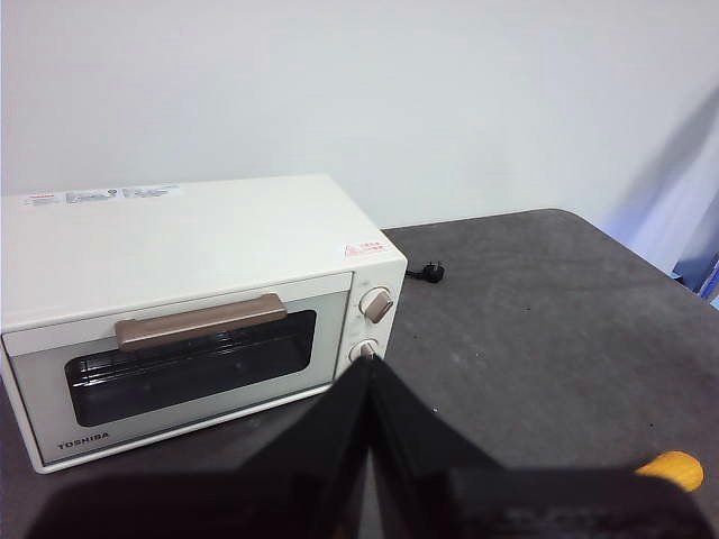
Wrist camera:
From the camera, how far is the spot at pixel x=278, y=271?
0.473m.
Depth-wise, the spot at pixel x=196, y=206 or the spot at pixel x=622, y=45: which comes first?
The spot at pixel x=196, y=206.
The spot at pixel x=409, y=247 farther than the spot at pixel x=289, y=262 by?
0.454m.
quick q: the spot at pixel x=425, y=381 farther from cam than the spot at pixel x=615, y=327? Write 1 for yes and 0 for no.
0
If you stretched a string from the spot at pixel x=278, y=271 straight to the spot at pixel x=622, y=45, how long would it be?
0.876m.
